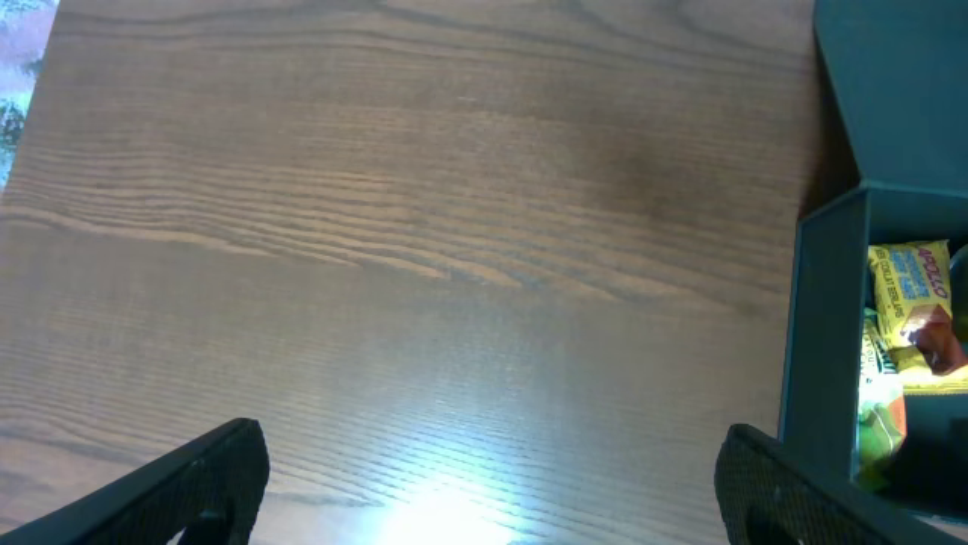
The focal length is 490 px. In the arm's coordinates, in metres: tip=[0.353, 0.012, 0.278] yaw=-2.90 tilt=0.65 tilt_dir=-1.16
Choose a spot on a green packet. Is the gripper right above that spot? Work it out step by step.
Green packet: pixel (882, 421)
Going straight down, the gripper lands at: (532, 384)
Error right in the picture ≈ 0.220 m
Error up in the picture ≈ -0.019 m
Picture right, in the arm's axes = (cos(yaw), sin(yaw)) = (cos(-2.90), sin(-2.90)) = (-0.971, -0.239)
Picture up, in the arm's axes = (-sin(yaw), cos(yaw)) = (0.239, -0.971)
Move = error right · picture right + error up · picture up = 0.220 · (-0.971, -0.239) + (-0.019) · (0.239, -0.971) = (-0.218, -0.034) m
Goal = tip + move = (0.353, 0.012) + (-0.218, -0.034) = (0.135, -0.022) m
Length of the move = √((-0.218)² + (-0.034)²) = 0.221 m
Lined up (within 0.02 m)? 0.221 ≥ 0.02, so no
